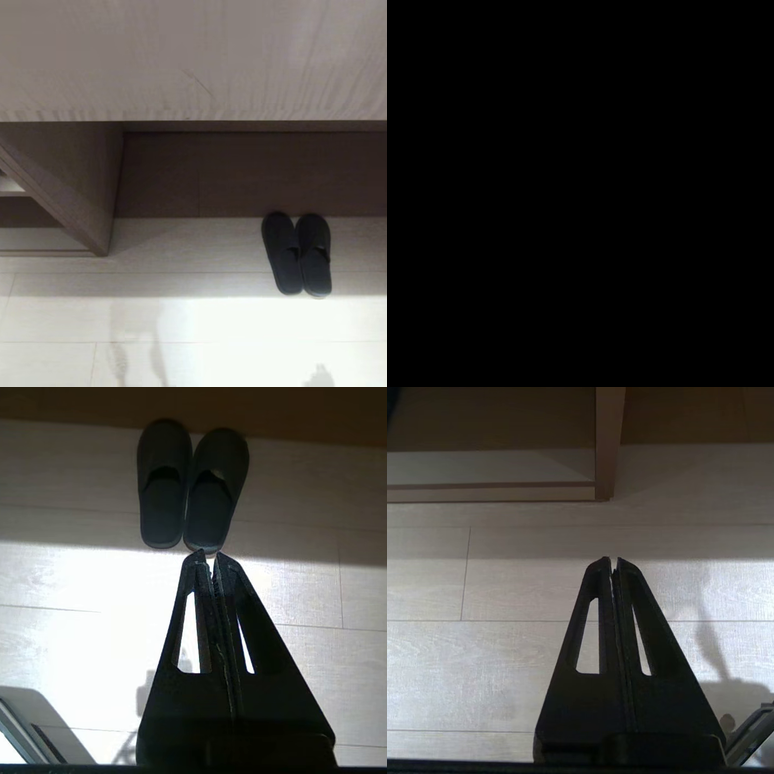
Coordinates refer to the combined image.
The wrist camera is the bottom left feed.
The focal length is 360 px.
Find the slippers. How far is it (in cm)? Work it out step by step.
Location: (194, 482)
Endpoints: (138, 481), (241, 492)
Size in pixels = sqrt((241 - 138)^2 + (492 - 481)^2) = 104 px
Physical size: about 19.7 cm
Depth = focal length * physical size / size in pixels = 360 * 19.7 / 104 = 68.2 cm
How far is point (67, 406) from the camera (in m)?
0.75
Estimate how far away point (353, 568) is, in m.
0.68
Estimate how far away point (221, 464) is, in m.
0.67
